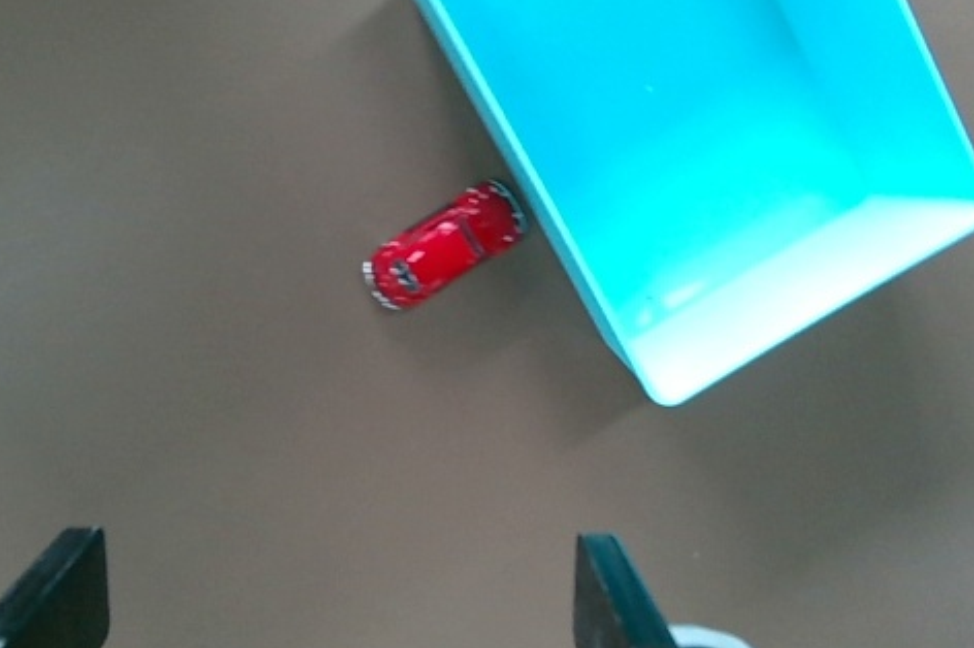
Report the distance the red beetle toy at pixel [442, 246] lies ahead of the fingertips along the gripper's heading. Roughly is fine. 37cm
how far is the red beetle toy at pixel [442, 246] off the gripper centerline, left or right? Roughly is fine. right by 4cm
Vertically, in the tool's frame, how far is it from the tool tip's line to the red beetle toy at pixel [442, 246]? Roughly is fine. up by 3cm
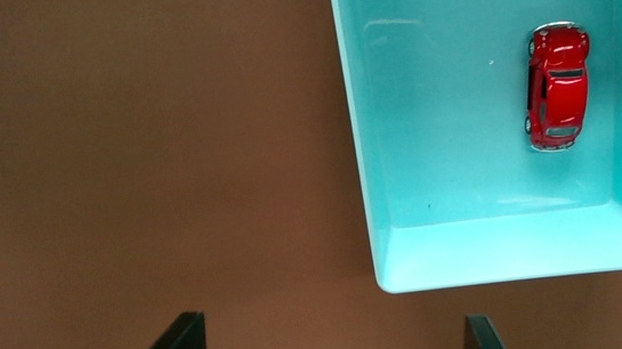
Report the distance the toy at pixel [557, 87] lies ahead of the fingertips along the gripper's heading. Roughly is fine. 22cm
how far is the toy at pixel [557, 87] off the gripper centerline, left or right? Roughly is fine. right by 17cm
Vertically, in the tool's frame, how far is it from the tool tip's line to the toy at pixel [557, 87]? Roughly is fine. up by 10cm
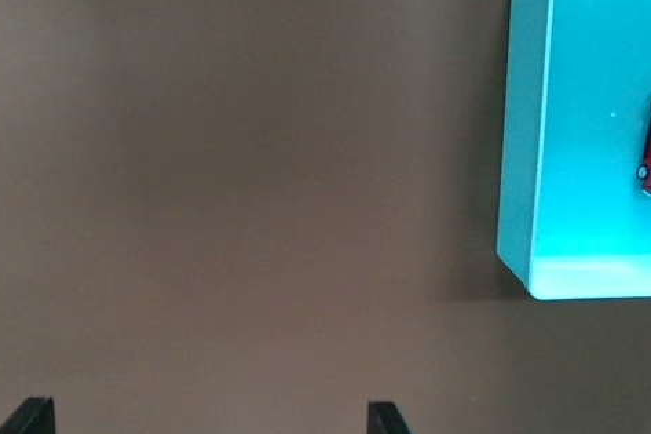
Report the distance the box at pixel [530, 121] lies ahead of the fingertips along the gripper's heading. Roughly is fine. 33cm
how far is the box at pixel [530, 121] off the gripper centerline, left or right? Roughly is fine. right by 27cm
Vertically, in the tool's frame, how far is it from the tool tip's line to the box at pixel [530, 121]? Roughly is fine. up by 11cm
